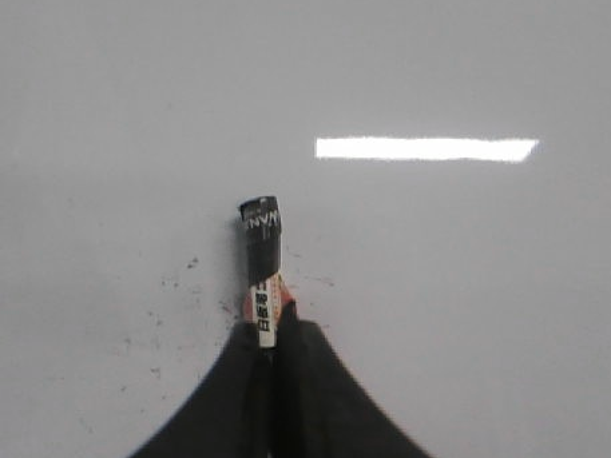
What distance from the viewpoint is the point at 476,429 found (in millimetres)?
388

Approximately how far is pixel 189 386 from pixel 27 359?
0.305ft

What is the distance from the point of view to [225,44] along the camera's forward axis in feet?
1.184

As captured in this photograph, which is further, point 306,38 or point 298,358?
point 306,38

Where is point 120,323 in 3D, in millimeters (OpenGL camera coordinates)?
(-105, -54, -371)

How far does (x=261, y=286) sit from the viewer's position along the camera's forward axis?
345mm

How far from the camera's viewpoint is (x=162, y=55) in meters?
0.360

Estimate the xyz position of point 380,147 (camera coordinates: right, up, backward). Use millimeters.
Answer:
(42, 46, -370)

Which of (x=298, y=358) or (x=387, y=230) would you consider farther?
(x=387, y=230)

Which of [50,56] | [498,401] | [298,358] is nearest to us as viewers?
[298,358]

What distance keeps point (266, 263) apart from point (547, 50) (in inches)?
7.70

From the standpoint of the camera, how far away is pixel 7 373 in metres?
0.371

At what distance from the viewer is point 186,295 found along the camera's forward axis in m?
0.372

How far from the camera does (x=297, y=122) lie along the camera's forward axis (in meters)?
0.367

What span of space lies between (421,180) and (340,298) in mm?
81

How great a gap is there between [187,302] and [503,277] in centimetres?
18.1

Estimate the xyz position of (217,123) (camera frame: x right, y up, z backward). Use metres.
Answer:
(-0.049, 0.059, -0.364)

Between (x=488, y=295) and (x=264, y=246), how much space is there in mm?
135

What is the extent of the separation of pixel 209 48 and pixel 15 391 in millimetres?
224

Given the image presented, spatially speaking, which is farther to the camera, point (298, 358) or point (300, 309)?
point (300, 309)

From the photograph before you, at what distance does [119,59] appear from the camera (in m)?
0.359

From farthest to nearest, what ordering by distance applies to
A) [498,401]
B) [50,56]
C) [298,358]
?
[498,401]
[50,56]
[298,358]

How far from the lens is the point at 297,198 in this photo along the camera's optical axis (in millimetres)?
370
